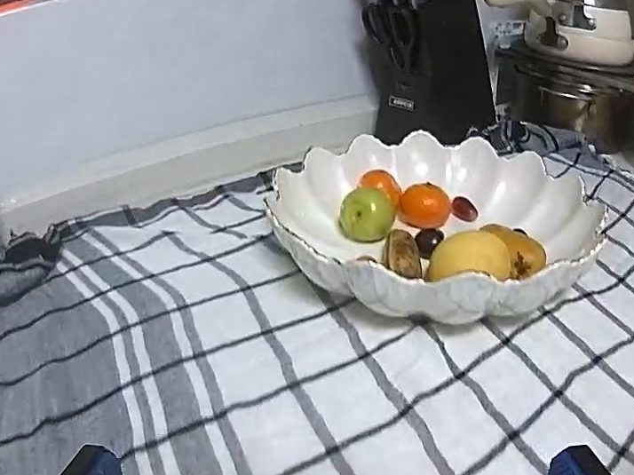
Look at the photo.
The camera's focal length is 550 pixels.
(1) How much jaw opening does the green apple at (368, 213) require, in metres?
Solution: Approximately 0.048 metres.
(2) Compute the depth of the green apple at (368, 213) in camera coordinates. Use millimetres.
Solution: 467 millimetres, roughly.
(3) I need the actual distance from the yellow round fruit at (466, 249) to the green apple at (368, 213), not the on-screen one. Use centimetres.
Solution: 11.5 centimetres or so.
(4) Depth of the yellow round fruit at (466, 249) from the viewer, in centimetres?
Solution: Around 38.1 centimetres.
